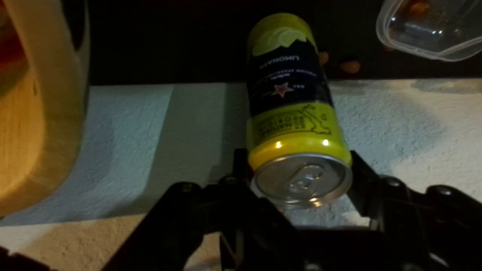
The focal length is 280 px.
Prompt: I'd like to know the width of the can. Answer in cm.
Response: 5.0 cm.

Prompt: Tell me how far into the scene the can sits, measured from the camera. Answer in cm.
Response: 15.1 cm.

